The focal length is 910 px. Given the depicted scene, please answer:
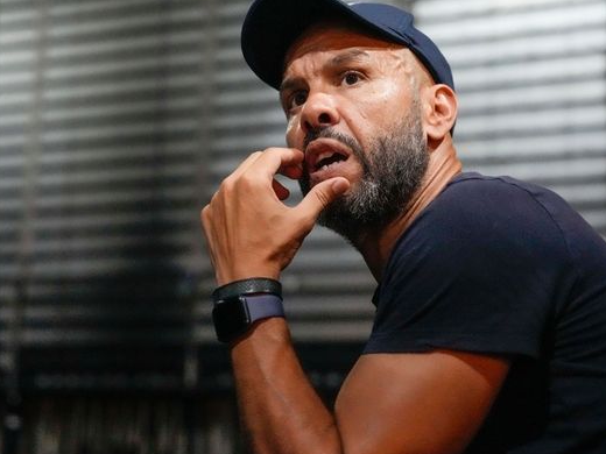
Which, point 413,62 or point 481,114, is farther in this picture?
point 481,114

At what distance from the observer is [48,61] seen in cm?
361

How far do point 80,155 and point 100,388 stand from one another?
0.91 meters

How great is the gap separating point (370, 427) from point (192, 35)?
254 centimetres

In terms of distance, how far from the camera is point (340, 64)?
160 cm

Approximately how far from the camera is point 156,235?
3.37 meters

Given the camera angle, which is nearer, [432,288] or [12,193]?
[432,288]

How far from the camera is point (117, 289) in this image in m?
3.37

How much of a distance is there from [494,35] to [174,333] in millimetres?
1524

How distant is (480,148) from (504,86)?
22 centimetres

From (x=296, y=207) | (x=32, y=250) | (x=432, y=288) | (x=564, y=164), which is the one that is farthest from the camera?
(x=32, y=250)

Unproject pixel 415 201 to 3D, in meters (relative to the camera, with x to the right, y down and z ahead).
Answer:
(0.20, -0.04, 1.60)

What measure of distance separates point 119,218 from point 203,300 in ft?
1.61

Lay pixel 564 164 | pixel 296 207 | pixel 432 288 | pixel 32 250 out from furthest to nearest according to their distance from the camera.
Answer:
1. pixel 32 250
2. pixel 564 164
3. pixel 296 207
4. pixel 432 288

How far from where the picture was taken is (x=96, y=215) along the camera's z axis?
3.45 meters

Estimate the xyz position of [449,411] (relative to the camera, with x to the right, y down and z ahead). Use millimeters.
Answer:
(190, 240, 1186)

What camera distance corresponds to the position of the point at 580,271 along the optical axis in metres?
1.28

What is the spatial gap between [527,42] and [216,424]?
1689 mm

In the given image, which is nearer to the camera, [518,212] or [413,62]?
[518,212]

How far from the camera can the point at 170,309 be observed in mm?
3275

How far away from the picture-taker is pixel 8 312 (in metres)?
3.42

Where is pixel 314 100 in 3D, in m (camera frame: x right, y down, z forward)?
(0.02, -0.22, 1.60)

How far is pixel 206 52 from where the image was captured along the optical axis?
3447mm
